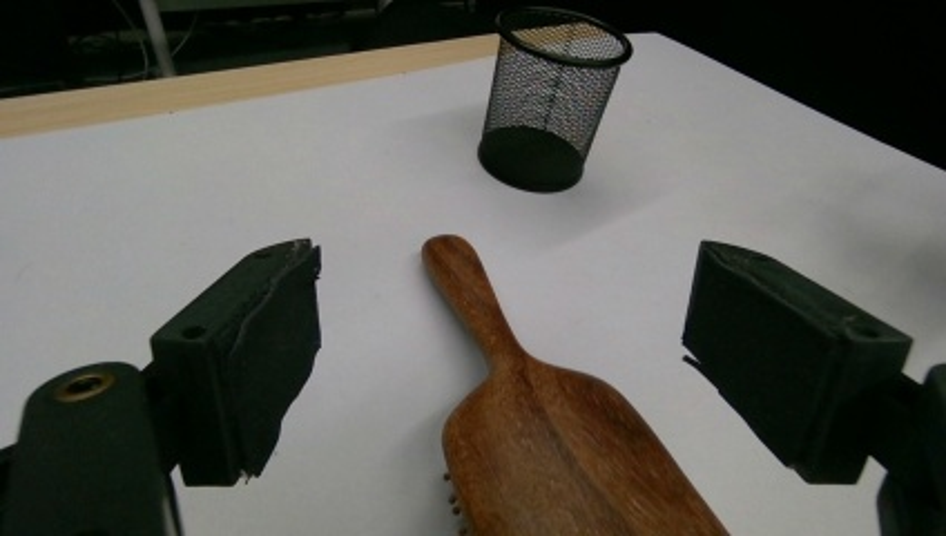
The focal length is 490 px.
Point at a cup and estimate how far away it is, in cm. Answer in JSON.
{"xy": [570, 36], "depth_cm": 33.6}
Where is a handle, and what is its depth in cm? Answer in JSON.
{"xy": [451, 260], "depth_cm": 26.1}
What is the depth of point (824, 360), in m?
0.069
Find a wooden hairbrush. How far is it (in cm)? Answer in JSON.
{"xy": [563, 467], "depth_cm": 16.9}
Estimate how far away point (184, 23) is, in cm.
172.9
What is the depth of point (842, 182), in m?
0.434
